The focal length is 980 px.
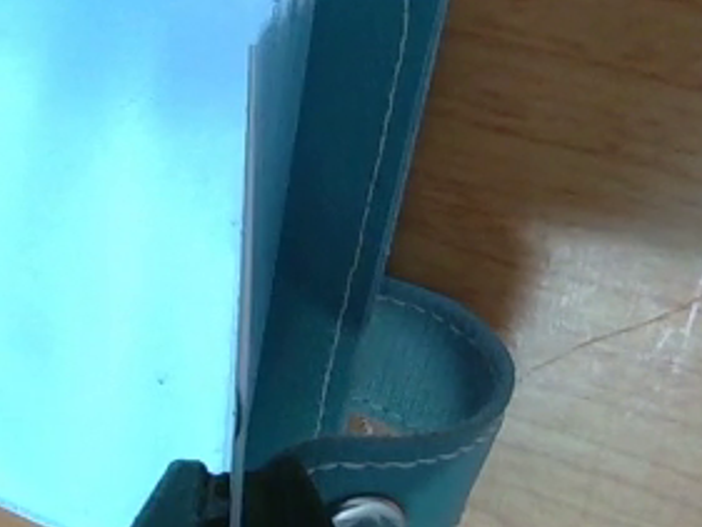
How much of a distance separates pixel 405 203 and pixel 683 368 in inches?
1.47

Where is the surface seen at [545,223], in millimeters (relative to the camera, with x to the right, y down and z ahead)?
(22, -5, 117)

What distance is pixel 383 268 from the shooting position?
0.392 ft

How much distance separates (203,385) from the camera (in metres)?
0.128

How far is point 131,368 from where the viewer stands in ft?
0.425

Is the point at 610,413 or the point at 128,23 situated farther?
the point at 610,413

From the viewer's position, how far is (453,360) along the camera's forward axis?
12.3 centimetres

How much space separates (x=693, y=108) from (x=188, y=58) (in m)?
0.054

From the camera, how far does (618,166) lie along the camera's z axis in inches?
4.40

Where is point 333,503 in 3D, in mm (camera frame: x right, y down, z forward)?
(-2, 24, 102)

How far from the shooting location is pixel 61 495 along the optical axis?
0.145 m

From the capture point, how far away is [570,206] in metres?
0.115

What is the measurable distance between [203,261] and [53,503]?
0.053 metres

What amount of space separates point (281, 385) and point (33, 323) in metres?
0.035

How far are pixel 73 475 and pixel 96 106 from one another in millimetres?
59

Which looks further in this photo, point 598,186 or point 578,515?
point 578,515

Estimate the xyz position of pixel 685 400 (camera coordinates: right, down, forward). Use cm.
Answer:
(3.9, 1.6, 12.3)

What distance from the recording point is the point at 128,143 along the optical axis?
0.113 meters

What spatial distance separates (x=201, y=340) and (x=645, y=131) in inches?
2.29

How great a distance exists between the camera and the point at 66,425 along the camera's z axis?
13.8 centimetres
